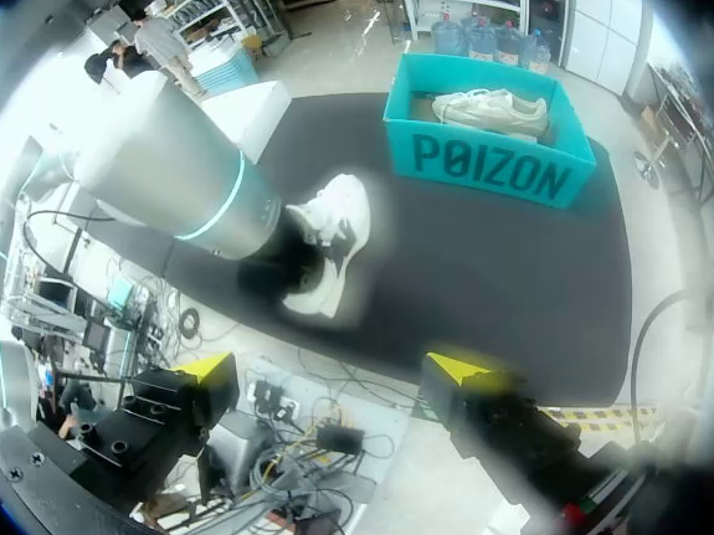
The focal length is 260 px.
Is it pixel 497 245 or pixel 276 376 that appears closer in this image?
pixel 497 245

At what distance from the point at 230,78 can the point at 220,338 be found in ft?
8.135

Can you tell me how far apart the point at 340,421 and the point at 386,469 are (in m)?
0.315

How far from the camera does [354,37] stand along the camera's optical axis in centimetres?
219.7

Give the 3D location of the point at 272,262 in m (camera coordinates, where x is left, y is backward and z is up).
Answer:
(0.100, -0.300, 0.006)

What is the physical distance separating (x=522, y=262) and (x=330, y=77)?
237.5 cm

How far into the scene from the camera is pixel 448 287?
1.458 ft

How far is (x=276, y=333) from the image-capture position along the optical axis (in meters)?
0.488

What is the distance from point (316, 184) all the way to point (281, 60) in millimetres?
2995

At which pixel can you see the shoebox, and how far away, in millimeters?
(491, 166), 417 millimeters

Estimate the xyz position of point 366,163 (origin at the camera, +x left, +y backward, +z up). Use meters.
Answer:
(-0.025, -0.568, 0.238)

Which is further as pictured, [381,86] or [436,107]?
[381,86]

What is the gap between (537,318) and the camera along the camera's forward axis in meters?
0.388

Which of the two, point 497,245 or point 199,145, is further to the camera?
point 497,245

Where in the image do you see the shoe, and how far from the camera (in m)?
(330, 241), 0.431 m

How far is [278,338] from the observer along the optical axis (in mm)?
484

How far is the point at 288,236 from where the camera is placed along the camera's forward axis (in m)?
0.296

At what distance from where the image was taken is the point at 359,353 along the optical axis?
444mm

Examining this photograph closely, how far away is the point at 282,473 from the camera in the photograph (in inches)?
33.76
